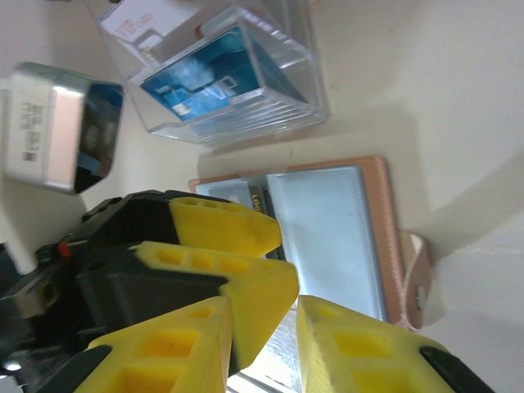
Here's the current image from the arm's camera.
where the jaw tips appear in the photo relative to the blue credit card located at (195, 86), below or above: below
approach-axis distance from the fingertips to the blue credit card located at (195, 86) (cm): 11.5
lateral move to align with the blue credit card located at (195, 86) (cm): left: 3.8
